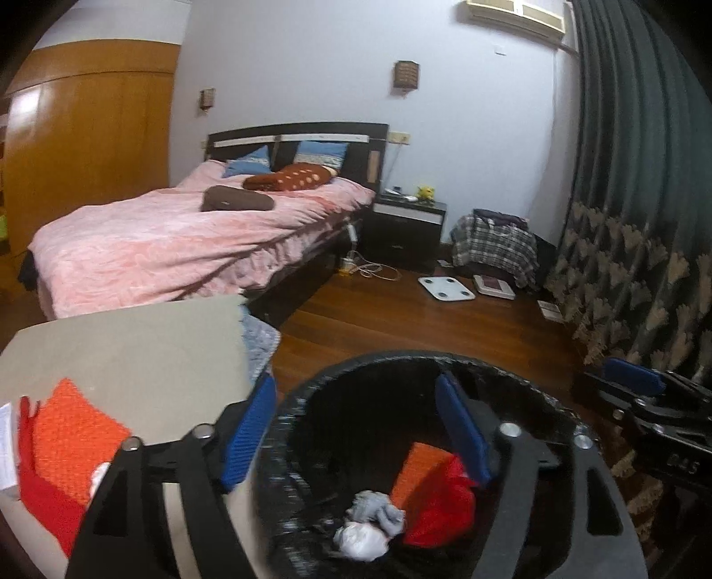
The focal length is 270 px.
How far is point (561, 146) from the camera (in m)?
1.372
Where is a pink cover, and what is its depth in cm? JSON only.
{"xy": [151, 248], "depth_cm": 58.4}
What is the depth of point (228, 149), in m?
2.175
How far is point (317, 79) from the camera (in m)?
1.716
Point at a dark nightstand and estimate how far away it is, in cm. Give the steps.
Location: (401, 234)
Edges: (363, 225), (440, 239)
Apparent span = sqrt((440 - 363)**2 + (239 - 225)**2) = 78 px
Physical span ~ 52.7 cm
Depth = focal length * physical span / apparent span = 270 * 52.7 / 78 = 182.4 cm
